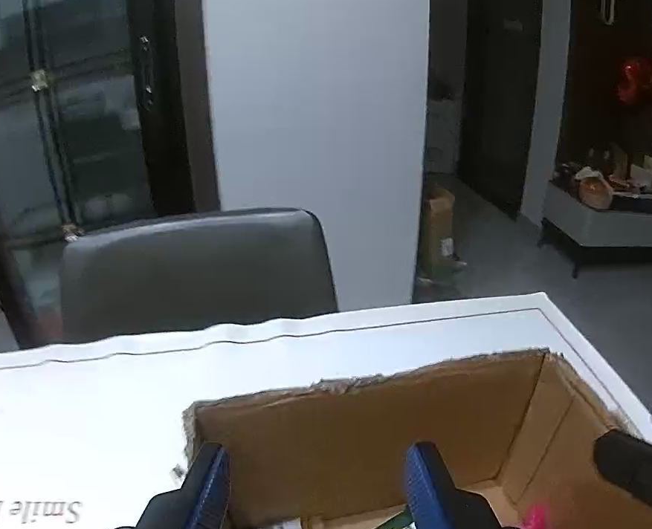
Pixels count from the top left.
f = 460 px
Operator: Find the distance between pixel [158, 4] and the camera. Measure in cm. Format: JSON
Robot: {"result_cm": 104.8}
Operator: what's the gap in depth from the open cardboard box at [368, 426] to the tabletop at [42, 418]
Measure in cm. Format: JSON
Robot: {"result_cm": 14.5}
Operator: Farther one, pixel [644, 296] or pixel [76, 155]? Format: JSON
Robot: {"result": "pixel [644, 296]"}
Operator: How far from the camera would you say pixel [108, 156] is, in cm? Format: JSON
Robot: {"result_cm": 124.2}
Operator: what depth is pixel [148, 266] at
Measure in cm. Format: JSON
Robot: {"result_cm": 57.3}
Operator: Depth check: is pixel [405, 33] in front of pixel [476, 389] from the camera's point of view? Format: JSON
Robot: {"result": false}
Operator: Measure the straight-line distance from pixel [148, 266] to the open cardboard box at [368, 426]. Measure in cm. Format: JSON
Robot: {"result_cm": 41.6}
